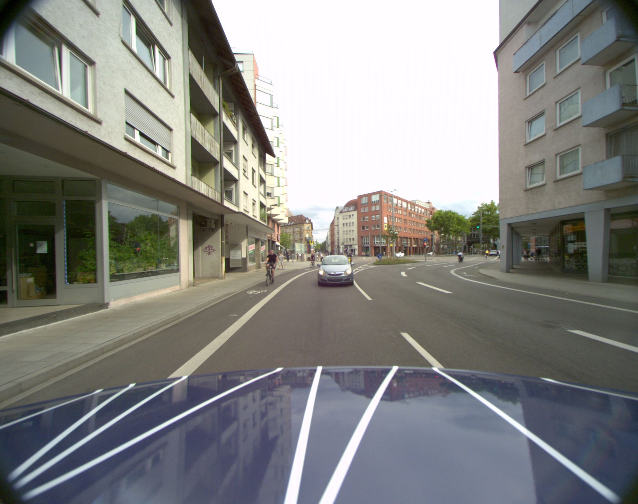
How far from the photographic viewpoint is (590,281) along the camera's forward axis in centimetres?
1062

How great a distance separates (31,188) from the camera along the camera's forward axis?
5934 mm

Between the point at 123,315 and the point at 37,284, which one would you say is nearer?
the point at 123,315

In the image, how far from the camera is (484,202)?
75443 mm

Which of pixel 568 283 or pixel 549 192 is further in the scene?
pixel 549 192

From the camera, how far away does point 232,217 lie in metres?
13.2

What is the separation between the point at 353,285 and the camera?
34.8 feet

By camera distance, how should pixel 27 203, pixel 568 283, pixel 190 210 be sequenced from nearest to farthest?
pixel 27 203, pixel 190 210, pixel 568 283

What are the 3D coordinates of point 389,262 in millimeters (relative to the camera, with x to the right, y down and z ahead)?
(8569, 955, 27950)

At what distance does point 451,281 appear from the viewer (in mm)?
11742

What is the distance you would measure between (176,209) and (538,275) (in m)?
19.9

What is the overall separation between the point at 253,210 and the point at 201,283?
1097 cm

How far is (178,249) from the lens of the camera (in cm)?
898

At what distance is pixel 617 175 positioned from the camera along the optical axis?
8.87 meters

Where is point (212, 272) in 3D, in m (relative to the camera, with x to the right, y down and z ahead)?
(-6.16, 1.02, 12.81)

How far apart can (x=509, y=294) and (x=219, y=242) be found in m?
13.8

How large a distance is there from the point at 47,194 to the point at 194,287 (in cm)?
544

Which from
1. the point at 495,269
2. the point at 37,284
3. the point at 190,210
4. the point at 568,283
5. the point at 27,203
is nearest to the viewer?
the point at 27,203

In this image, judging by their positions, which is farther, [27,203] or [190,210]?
[190,210]

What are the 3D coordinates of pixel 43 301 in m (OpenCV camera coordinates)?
(-8.04, 1.37, 6.50)

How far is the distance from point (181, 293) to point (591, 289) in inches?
669

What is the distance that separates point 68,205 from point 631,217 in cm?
2551

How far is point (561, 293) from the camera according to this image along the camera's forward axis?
29.4 ft
